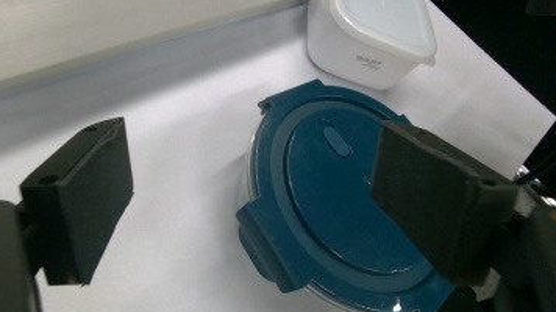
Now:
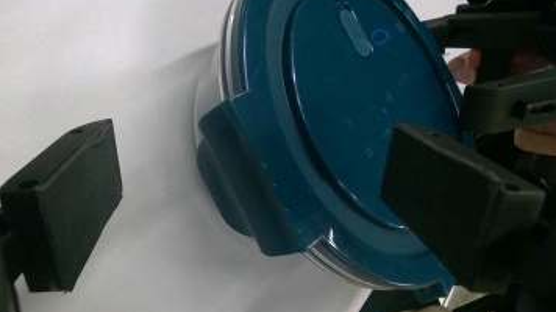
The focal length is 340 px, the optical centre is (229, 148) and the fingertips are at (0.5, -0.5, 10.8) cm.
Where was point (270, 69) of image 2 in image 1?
[273, 182]
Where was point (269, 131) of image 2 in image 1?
[274, 218]
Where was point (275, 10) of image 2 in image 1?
[277, 139]
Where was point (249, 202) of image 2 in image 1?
[267, 261]
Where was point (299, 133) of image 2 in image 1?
[297, 218]
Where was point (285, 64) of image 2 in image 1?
[285, 175]
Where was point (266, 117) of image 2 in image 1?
[271, 212]
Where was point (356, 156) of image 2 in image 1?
[338, 229]
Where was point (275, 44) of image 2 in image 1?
[278, 162]
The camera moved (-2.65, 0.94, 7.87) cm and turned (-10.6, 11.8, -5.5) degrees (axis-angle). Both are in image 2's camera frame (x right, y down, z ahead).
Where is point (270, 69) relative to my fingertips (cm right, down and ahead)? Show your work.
Match in image 1: (273, 182)
Lens distortion: small
With the camera's turn undone = (273, 182) rotated by (10.6, -11.8, 5.5) degrees = (202, 119)
Disparity in x = 202 - 270 = -68 px
Pixels from centre = 202 - 229 = -27 px
Depth = (focal length * move right - pixels from centre * move ahead) / disparity = (340 * (-2.65) - (-27) * 7.87) / (-68) = (-901 - (-212.49)) / (-68) = -688.51 / (-68) = 10.1 cm
Right of the camera = (x - centre x) * depth / focal length = (270 - 229) * 10.1 / 340 = 1.2 cm
Down from the camera = (y - centre y) * depth / focal length = (69 - 148) * 10.1 / 340 = -2.3 cm
From the fingertips = (right, down, depth) - fingertips = (1.2, -2.3, 10.1) - (0.5, -0.5, 10.8) = (0.7, -1.8, -0.7) cm
Between the fingers? no
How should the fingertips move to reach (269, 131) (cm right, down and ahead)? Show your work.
Match in image 1: (274, 218)
Lens distortion: small
With the camera's turn undone = (274, 218) rotated by (10.6, -11.8, 5.5) degrees = (200, 154)
Disparity in x = 200 - 269 = -69 px
Pixels from centre = 200 - 229 = -29 px
Depth = (focal length * move right - pixels from centre * move ahead) / disparity = (340 * (-2.65) - (-29) * 7.87) / (-69) = (-901 - (-228.23)) / (-69) = -672.77 / (-69) = 9.8 cm
Right of the camera = (x - centre x) * depth / focal length = (269 - 229) * 9.8 / 340 = 1.2 cm
Down from the camera = (y - centre y) * depth / focal length = (131 - 148) * 9.8 / 340 = -0.5 cm
From the fingertips = (right, down, depth) - fingertips = (1.2, -0.5, 9.8) - (0.5, -0.5, 10.8) = (0.7, 0.0, -1.0) cm
Between the fingers? yes
